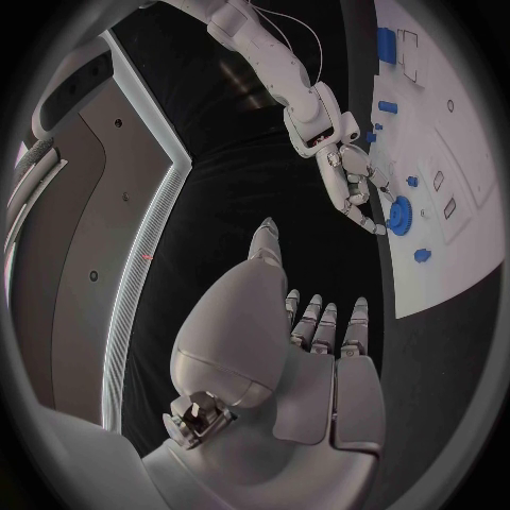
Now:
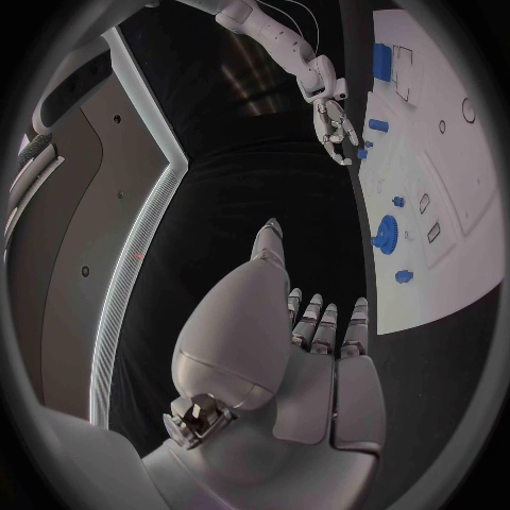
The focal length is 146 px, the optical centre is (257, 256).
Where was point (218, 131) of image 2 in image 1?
[220, 127]
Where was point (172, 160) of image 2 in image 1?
[175, 160]
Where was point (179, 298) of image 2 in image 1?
[189, 295]
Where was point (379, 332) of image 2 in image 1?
[398, 315]
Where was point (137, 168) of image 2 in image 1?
[141, 170]
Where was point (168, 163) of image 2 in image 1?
[171, 162]
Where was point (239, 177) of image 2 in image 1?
[244, 171]
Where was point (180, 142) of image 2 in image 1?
[182, 142]
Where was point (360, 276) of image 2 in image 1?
[372, 263]
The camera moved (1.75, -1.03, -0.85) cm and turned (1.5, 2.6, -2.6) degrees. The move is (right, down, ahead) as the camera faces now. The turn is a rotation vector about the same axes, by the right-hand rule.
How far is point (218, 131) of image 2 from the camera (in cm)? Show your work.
Match in image 1: (220, 127)
Lens distortion: too large to triangulate
Depth ~ 123.1 cm
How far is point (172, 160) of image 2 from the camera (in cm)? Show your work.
Match in image 1: (175, 160)
Lens distortion: too large to triangulate
Depth ~ 137.1 cm
